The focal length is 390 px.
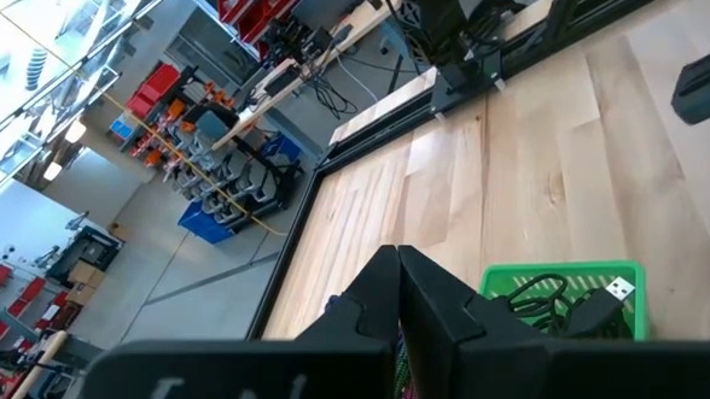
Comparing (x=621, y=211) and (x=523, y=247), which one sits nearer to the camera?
(x=621, y=211)

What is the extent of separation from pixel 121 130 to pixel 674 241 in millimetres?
3626

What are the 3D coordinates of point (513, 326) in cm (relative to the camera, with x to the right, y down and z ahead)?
(2.6, 2.1, 6.3)

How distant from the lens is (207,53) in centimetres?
510.4

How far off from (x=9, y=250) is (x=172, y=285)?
7.315 feet

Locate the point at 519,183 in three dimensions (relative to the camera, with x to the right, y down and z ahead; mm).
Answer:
(184, -18, 432)

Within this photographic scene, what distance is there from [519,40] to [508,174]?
253 millimetres

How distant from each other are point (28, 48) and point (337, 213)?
5.652 meters

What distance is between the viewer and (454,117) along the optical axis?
2.012 ft

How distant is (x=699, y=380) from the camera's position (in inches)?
1.40

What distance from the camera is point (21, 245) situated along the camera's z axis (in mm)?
4790

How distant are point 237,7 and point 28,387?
448.8 cm

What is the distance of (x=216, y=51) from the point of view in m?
5.156

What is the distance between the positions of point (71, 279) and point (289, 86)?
4.619 metres

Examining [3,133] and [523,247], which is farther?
[3,133]

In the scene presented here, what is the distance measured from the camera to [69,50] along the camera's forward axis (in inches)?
182.94

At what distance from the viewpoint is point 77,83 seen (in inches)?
191.49

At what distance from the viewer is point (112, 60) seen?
4.864 metres

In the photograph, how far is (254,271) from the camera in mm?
3019

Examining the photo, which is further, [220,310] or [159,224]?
[159,224]

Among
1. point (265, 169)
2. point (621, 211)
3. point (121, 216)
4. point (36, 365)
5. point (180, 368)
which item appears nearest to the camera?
point (180, 368)

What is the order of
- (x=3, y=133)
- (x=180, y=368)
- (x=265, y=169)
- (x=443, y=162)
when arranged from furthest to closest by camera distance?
(x=3, y=133) > (x=265, y=169) > (x=443, y=162) > (x=180, y=368)

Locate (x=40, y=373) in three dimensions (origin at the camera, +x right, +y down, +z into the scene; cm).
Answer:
(-159.8, 88.4, 200.6)
